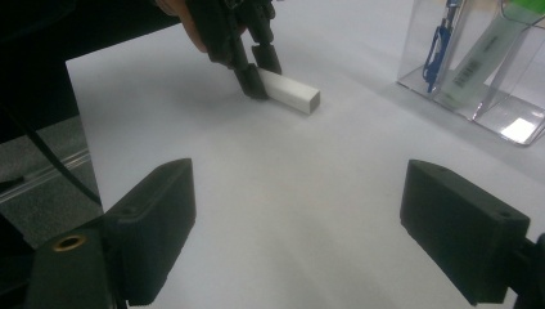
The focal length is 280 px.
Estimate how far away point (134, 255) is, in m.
0.063
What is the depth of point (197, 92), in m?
0.322
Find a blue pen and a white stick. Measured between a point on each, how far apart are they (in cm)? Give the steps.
Blue pen: at (444, 31), depth ≈ 22.3 cm
White stick: at (287, 90), depth ≈ 27.4 cm
Difference in the image plane ≈ 12.9 cm
Depth difference = 27.4 - 22.3 = 5.1 cm
Total distance = √(difference in the image plane² + depth difference²) = √(12.9² + 5.1²) = 13.9 cm
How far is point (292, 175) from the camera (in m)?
0.227
